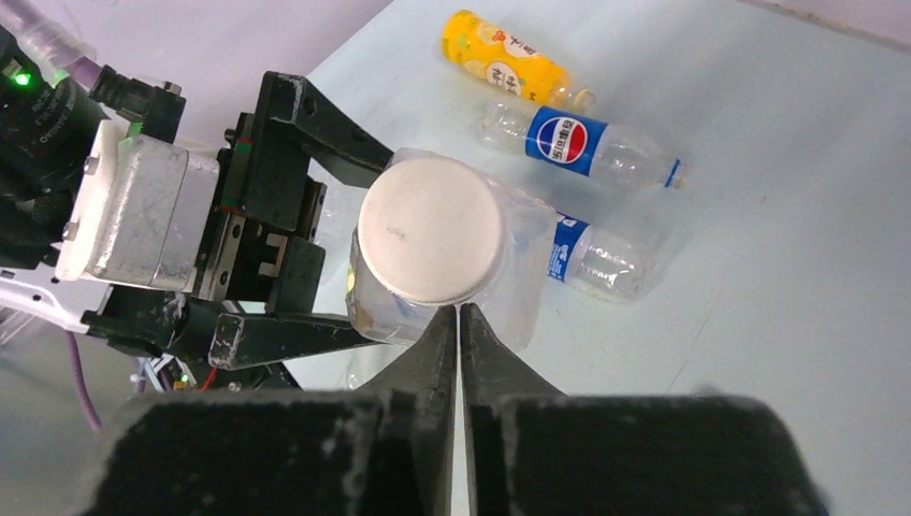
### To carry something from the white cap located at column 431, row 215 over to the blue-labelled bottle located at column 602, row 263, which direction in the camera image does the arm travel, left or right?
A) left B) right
B

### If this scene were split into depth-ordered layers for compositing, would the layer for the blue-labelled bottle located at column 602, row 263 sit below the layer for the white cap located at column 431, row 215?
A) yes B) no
A

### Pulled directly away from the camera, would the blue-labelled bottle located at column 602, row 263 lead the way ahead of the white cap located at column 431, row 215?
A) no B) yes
B

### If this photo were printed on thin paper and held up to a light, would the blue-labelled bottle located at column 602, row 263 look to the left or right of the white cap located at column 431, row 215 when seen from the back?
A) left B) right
A

